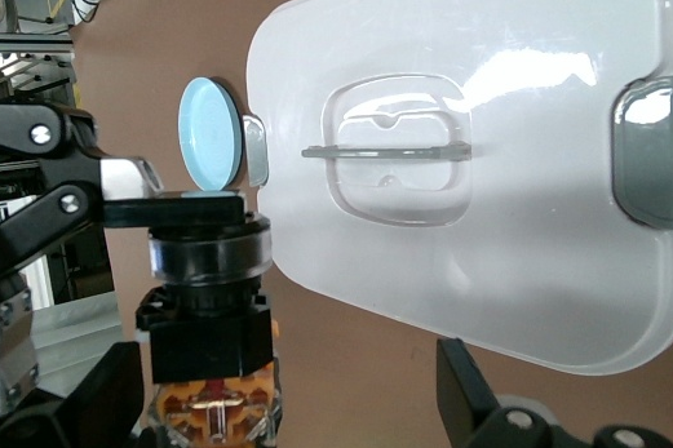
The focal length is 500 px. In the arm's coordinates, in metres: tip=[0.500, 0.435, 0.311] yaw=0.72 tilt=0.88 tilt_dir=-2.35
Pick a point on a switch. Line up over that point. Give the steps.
Switch: at (209, 341)
Spot straight below the gripper: (289, 349)
Offset right in the picture ≈ 0.001 m
Offset up in the picture ≈ 0.014 m
Picture right, in the arm's axes = (cos(yaw), sin(yaw)) = (cos(0.72), sin(0.72)) = (0.752, 0.659)
Picture up, in the arm's axes = (-sin(yaw), cos(yaw)) = (-0.659, 0.752)
Move = offset right × picture right + offset up × picture up = 0.001 × (0.752, 0.659) + 0.014 × (-0.659, 0.752) = (-0.008, 0.011) m
Target = tip + move = (0.500, 0.435) + (-0.008, 0.011) = (0.492, 0.446) m
Distance to move = √((-0.008)² + 0.011²) = 0.014 m
Already lined up (within 0.02 m)? 0.014 < 0.02, so yes
